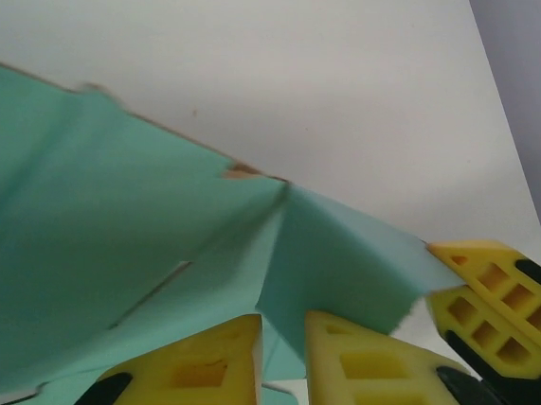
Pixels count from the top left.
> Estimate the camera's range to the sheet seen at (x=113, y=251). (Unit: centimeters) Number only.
21.3
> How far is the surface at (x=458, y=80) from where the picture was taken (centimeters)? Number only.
52.4
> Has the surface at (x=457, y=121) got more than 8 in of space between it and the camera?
Yes
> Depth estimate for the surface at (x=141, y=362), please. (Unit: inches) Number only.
2.7
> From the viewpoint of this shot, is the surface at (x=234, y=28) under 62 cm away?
Yes
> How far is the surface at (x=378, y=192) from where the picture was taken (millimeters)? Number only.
367
